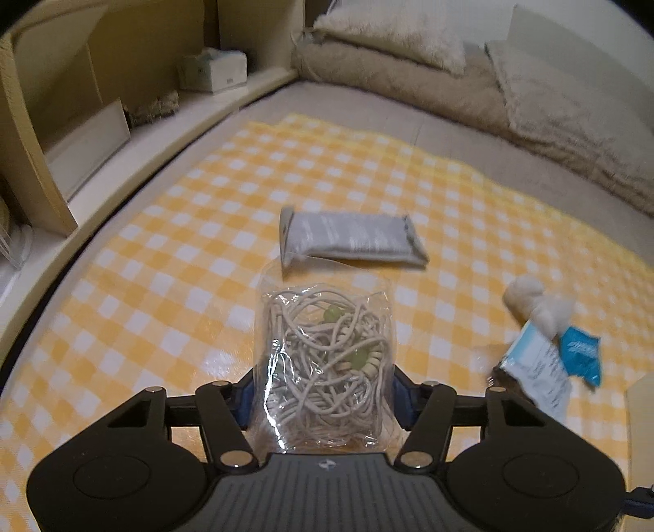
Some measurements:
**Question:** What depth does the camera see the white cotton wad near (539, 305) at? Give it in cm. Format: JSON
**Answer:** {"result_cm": 24.5}

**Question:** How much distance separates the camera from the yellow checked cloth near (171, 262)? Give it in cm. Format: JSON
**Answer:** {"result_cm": 25.1}

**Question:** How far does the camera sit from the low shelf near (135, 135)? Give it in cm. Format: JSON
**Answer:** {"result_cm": 37.1}

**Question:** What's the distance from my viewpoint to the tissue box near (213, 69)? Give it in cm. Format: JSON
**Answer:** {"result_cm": 44.2}

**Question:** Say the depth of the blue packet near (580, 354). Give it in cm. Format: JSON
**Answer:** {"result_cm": 22.8}

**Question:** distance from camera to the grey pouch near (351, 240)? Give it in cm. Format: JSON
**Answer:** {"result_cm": 26.8}

